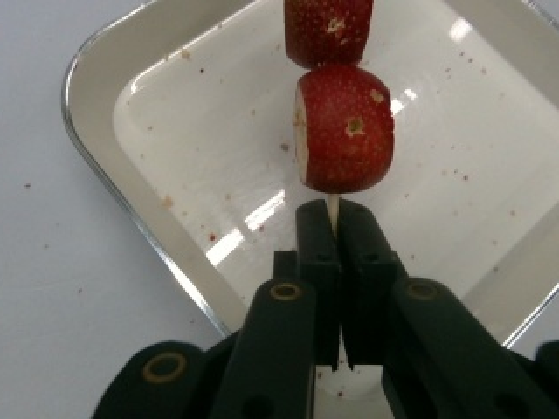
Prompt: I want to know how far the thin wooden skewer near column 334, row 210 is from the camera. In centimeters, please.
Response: It's about 9.3cm away.

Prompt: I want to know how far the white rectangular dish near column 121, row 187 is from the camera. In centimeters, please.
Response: It's about 11.0cm away.

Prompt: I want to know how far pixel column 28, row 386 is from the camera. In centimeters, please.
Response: It's about 11.0cm away.

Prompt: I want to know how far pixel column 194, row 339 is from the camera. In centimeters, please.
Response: It's about 11.5cm away.

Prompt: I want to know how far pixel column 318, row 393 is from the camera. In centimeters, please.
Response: It's about 10.9cm away.

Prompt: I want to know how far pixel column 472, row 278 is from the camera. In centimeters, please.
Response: It's about 12.1cm away.

